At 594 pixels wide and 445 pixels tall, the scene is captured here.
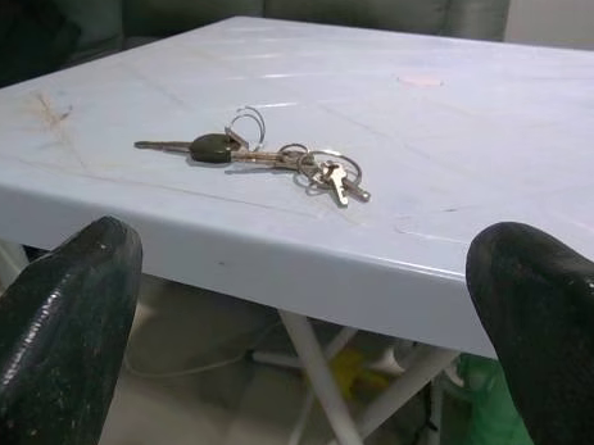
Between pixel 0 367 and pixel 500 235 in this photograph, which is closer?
pixel 0 367

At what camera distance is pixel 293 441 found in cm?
99.8

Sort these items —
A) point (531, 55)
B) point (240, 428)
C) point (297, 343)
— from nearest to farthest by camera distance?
point (297, 343) → point (531, 55) → point (240, 428)

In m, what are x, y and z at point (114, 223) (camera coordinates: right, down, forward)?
(-0.034, 0.000, 0.094)

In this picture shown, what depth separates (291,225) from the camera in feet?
0.814

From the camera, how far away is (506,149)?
0.371 m

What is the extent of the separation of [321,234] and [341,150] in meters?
0.115

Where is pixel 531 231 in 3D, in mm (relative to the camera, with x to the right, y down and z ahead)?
(41, 1, 94)

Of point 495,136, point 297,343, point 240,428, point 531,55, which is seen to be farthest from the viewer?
point 240,428

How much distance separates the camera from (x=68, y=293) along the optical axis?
0.225 ft

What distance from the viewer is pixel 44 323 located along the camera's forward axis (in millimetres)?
63

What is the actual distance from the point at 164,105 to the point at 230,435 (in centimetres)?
79.3

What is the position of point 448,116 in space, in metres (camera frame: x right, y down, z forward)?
(0.125, -0.089, 0.441)

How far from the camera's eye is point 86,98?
0.422 m

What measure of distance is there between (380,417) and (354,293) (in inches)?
14.44

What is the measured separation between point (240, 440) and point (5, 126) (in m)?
0.830

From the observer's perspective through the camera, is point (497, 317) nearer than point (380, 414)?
Yes

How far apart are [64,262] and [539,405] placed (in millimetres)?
74

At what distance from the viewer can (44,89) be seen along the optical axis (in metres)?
0.437

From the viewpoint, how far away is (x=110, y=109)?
39.8cm

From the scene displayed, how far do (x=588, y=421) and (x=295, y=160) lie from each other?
0.831ft

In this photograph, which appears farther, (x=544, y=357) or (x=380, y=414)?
(x=380, y=414)

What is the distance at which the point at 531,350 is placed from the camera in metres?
0.082
